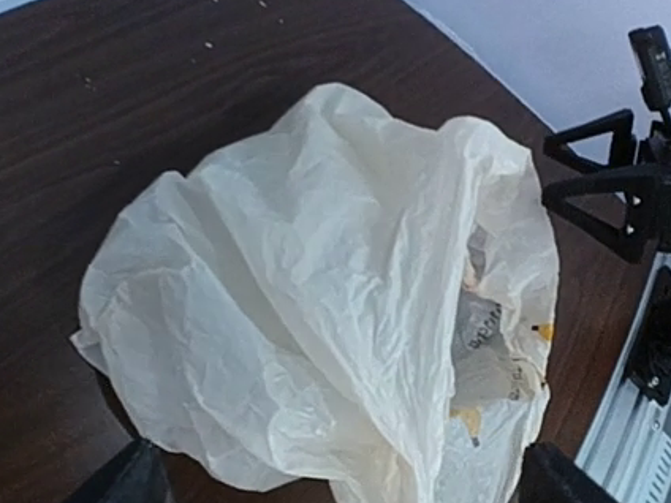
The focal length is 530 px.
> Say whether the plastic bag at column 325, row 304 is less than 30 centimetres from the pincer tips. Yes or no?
Yes.
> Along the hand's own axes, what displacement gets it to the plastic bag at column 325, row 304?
0.7 centimetres to the left, 4.6 centimetres down, 12.1 centimetres forward.
